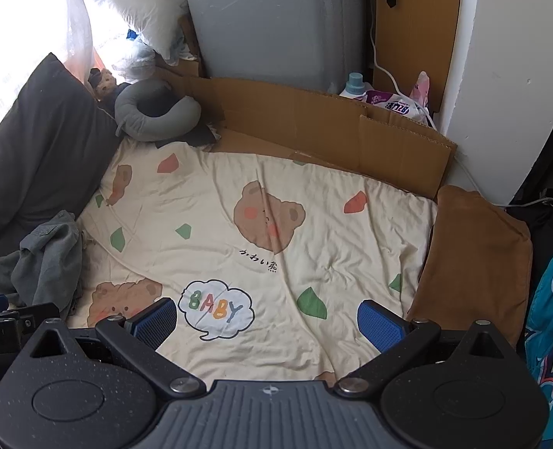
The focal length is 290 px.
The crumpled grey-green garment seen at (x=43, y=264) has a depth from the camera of 581 millimeters.
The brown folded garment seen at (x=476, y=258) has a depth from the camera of 488 millimeters.
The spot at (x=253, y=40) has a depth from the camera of 694 millimeters.
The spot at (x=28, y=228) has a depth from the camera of 671 millimeters.
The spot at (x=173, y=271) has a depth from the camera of 686 millimeters.
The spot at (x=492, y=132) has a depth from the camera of 489 millimeters.
